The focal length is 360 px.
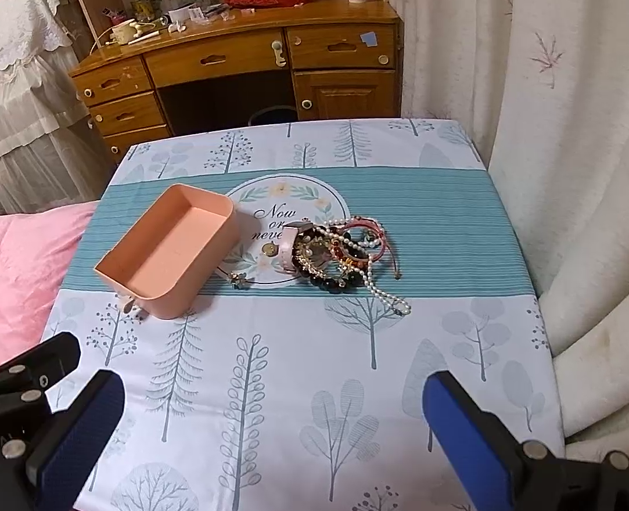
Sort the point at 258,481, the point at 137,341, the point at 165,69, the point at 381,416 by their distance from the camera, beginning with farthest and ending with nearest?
1. the point at 165,69
2. the point at 137,341
3. the point at 381,416
4. the point at 258,481

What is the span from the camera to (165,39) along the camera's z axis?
3.106ft

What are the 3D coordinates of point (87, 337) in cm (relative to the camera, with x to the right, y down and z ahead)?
(-29.3, 10.6, 38.5)

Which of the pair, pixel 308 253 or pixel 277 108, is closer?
pixel 308 253

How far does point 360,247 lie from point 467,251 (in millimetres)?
140

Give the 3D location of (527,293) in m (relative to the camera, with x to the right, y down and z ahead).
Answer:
(0.262, 0.043, 0.378)

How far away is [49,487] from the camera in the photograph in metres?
0.051

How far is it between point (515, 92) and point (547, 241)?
19.6 cm

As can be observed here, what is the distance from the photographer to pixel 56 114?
1.051 meters

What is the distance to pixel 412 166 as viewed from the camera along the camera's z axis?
0.526 metres

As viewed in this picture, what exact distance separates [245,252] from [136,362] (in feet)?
0.634

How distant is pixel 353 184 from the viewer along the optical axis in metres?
0.509

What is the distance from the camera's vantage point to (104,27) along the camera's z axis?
1.090 metres

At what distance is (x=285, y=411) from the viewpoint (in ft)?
1.064

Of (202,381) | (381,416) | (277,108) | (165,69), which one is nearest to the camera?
(381,416)

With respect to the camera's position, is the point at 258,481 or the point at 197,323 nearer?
the point at 258,481

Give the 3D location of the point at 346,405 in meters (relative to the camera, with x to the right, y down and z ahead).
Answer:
(0.034, 0.145, 0.324)

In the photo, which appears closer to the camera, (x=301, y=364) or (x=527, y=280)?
(x=301, y=364)

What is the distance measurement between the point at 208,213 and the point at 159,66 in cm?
85.9

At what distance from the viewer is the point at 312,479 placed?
28.1 centimetres

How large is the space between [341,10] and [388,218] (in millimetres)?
866

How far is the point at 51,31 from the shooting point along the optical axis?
904 millimetres

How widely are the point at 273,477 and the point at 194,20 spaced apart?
136.2cm
